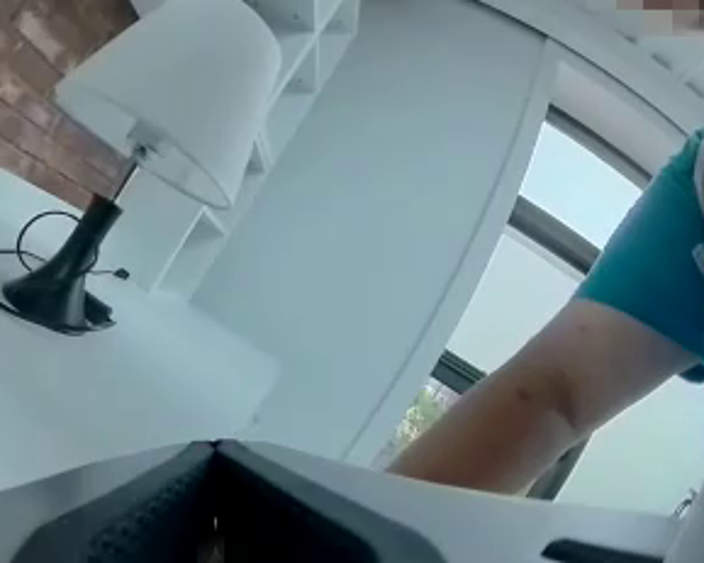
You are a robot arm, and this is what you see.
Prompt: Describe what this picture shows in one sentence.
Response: A tilted view of a bright room shows a lamp with a white shade and dark base on a white surface, white shelving, a brick wall, a window, and the arm of a person in a teal short-sleeved top, with part of a dark gripper at the bottom.

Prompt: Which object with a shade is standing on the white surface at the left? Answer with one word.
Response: Lamp

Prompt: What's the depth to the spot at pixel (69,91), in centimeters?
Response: 22.7

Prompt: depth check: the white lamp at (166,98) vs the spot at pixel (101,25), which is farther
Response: spot at pixel (101,25)

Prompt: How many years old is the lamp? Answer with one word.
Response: Unknown

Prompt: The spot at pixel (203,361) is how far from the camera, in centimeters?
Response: 54.5

